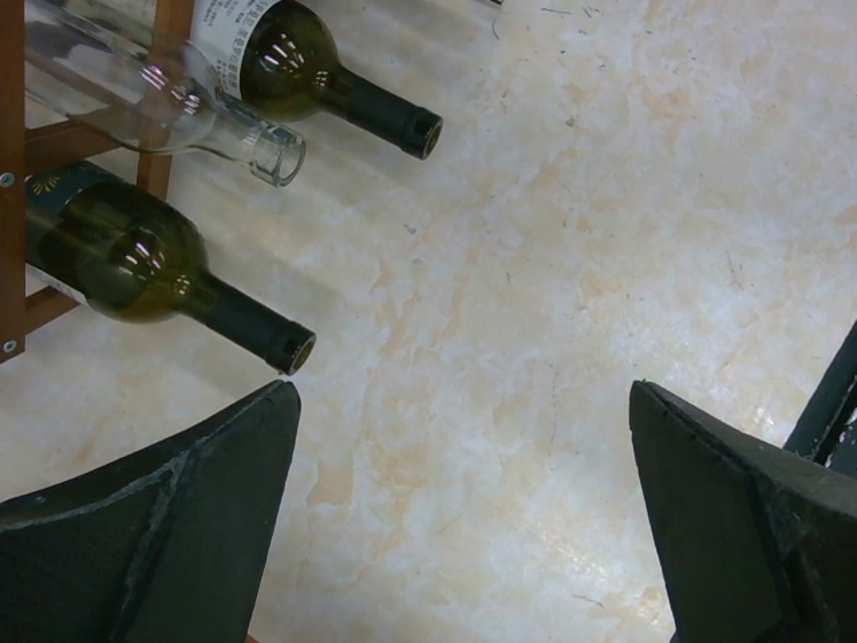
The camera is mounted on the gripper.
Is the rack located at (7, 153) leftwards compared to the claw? Yes.
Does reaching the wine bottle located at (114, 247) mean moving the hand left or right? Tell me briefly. Left, no doubt.
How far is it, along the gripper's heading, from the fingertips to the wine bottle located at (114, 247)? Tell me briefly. Estimated 15.1 centimetres.
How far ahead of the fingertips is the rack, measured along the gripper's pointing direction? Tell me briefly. The rack: 14.5 centimetres.
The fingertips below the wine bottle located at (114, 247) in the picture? Yes.
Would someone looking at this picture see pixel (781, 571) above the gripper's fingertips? No.
